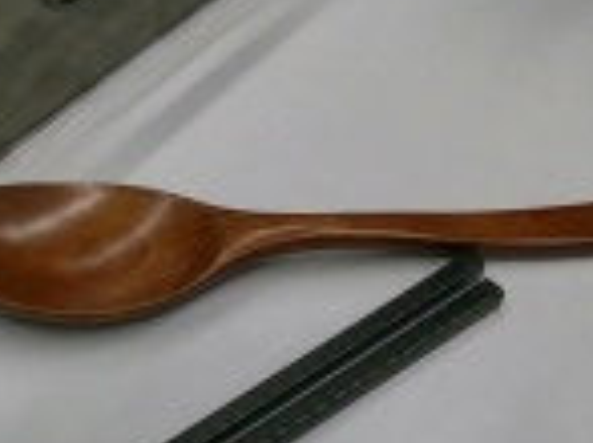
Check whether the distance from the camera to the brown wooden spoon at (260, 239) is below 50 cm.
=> Yes
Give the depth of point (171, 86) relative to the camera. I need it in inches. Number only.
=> 10.4
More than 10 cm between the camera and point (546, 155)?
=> Yes
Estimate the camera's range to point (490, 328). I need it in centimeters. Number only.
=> 20.4
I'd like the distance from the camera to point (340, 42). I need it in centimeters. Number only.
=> 28.8
